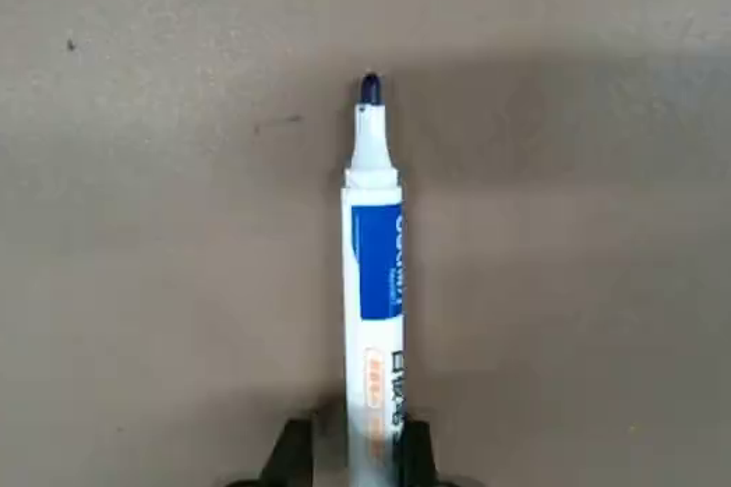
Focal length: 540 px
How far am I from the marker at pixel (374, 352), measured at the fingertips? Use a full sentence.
The straight-line distance between the gripper tips and the marker at pixel (374, 352) is 3.8 centimeters.

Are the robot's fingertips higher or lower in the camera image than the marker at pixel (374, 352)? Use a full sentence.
In the camera image, the robot's fingertips appear lower than the marker at pixel (374, 352).

